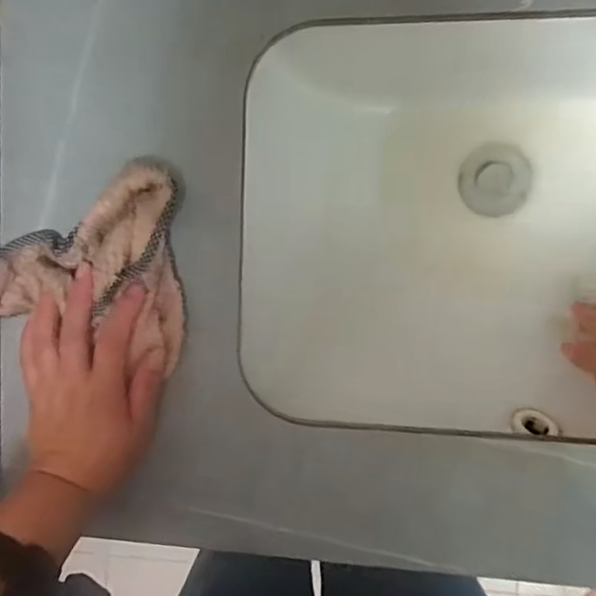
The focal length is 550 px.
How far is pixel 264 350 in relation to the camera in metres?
0.416

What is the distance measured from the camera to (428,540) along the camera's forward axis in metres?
0.401

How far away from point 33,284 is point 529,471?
0.364 m

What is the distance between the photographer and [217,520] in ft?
1.312

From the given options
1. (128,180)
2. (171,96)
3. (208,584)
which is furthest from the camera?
(208,584)

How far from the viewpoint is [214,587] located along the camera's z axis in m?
0.666

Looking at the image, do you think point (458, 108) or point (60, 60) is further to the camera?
point (458, 108)

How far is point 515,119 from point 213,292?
12.53 inches

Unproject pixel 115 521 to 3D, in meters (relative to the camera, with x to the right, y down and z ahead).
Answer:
(-0.129, 0.156, 0.369)

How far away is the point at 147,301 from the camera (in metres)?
0.376

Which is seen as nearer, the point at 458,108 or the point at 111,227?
the point at 111,227

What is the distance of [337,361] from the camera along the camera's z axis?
1.499ft

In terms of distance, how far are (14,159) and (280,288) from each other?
22.2 cm

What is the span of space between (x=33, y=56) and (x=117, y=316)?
0.198 m

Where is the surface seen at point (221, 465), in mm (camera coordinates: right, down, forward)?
(-58, 124, 401)

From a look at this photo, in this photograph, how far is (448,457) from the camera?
15.83 inches

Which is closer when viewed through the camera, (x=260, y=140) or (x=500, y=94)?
(x=260, y=140)

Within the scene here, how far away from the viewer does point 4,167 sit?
15.00 inches

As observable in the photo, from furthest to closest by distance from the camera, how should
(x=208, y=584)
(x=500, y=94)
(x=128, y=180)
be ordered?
1. (x=208, y=584)
2. (x=500, y=94)
3. (x=128, y=180)

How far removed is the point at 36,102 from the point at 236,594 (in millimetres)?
598

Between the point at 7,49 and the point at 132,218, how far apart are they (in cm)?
16.3

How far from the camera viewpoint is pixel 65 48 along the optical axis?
0.369 metres

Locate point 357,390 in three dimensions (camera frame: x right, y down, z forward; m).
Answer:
(0.046, 0.076, 0.463)
